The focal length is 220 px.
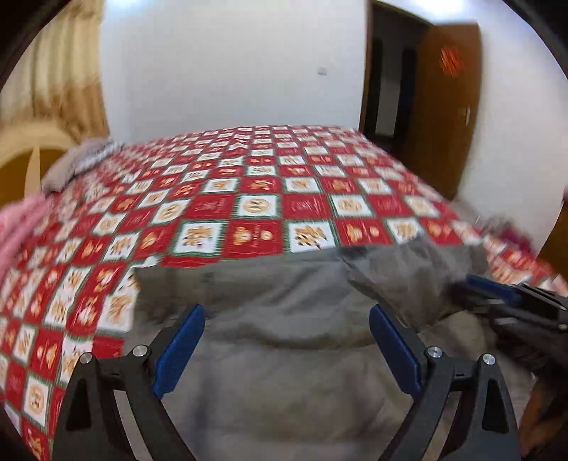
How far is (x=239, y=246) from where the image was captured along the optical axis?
355 millimetres

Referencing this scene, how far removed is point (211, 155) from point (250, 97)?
1.349 meters

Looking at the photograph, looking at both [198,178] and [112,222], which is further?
[198,178]

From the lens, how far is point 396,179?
1.970 feet

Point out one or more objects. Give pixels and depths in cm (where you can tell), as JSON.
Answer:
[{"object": "bed", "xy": [256, 199], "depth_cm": 46.9}, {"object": "grey garment", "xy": [284, 301]}]

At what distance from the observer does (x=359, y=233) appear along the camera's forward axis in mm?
389

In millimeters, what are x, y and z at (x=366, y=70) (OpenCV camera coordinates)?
(773, -1686, 1503)

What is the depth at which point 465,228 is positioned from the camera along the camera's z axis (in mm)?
431

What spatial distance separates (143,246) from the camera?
0.348m

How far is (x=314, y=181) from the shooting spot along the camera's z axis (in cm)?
55.5

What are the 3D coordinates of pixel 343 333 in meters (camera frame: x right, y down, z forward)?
(0.060, 0.095, 0.213)

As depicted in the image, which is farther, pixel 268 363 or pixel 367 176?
pixel 367 176

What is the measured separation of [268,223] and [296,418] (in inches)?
12.70

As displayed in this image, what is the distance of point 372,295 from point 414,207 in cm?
35.2

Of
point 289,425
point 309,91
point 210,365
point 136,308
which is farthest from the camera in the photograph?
point 309,91

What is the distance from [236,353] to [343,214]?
0.335m

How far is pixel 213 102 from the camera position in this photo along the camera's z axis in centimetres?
161.8

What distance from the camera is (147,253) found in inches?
13.16
